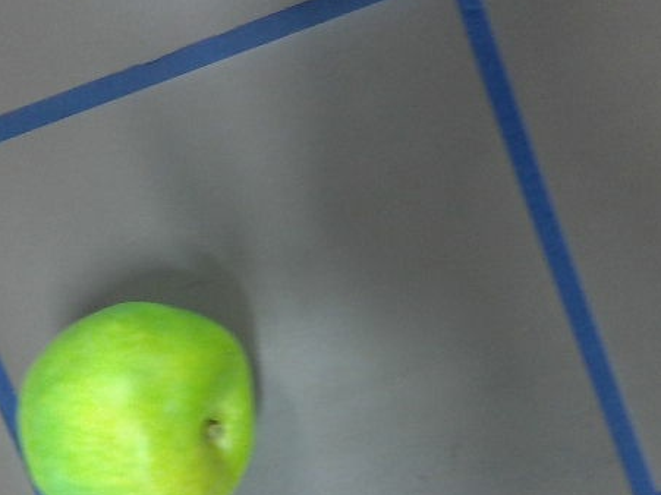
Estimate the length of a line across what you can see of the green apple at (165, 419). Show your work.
Real size ≈ 8.1 cm
Endpoints: (18, 419), (252, 419)
Size in the image = 252 - 18 = 234 px
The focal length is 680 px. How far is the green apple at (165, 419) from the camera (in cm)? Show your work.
Distance from the camera = focal length * real size / size in the image = 680 * 8.1 / 234 = 23.5 cm
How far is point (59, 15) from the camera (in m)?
0.264
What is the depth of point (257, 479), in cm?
28.7
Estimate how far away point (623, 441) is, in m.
0.285
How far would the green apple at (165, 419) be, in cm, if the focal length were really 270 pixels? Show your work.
Distance from the camera = focal length * real size / size in the image = 270 * 8.1 / 234 = 9.3 cm
